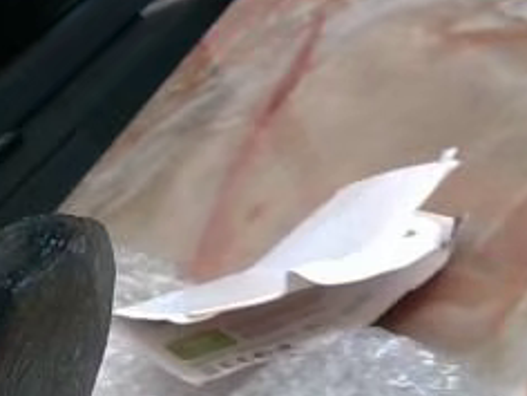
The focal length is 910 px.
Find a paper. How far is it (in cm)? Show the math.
Location: (367, 247)
Edges: (162, 362), (430, 215)
Apparent size = √((430 − 162)² + (362 − 215)²) = 306 px
Actual size ≈ 9.1 cm
Distance from the camera = focal length × actual size ÷ apparent size = 910 × 9.1 ÷ 306 = 27.1 cm
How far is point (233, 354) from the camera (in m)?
0.255
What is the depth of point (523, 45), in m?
0.408
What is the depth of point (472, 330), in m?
0.265
